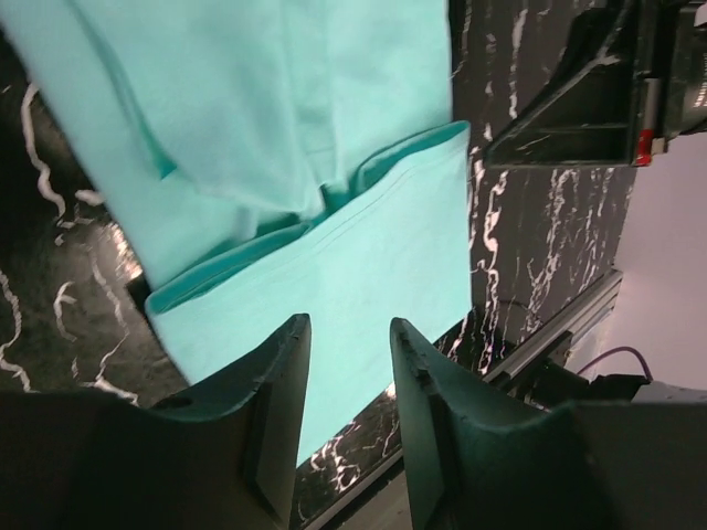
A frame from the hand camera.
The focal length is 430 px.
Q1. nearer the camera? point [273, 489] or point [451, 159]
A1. point [273, 489]

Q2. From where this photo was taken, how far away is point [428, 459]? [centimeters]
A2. 8.0 centimeters

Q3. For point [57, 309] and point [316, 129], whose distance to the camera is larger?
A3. point [316, 129]

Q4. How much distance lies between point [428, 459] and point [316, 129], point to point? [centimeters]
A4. 18.0 centimeters

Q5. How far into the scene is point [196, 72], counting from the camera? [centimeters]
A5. 17.8 centimeters

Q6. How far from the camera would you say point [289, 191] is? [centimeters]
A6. 22.4 centimeters

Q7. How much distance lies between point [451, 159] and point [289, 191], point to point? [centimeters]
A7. 14.1 centimeters

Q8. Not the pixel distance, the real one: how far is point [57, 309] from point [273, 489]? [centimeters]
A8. 14.6 centimeters

